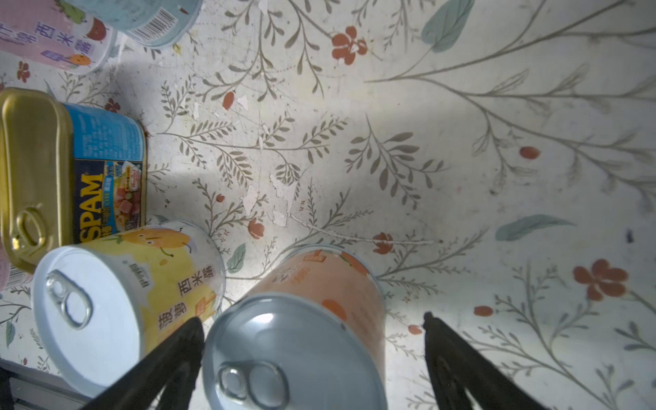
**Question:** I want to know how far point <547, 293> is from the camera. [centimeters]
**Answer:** Close to 11.3 cm.

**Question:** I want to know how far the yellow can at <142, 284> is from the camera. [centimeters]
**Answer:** Close to 11.4 cm.

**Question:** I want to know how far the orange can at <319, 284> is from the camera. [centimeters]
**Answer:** Close to 9.5 cm.

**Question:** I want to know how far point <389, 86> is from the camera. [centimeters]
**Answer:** Close to 12.3 cm.

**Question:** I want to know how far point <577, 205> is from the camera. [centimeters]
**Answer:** Close to 10.7 cm.

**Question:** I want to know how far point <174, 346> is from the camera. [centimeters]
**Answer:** Close to 7.6 cm.

